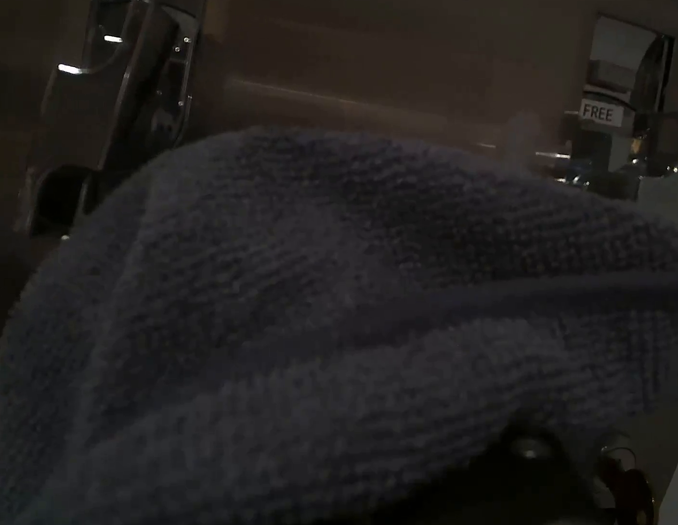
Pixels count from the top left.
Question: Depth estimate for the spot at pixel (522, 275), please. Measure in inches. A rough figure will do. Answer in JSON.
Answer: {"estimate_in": 3}

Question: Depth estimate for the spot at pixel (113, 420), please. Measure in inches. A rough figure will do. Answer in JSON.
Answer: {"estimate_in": 3}

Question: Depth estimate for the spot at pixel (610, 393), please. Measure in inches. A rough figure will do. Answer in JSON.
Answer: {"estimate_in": 3}

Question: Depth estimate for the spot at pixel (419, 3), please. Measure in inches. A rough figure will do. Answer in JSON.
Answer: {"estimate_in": 4}

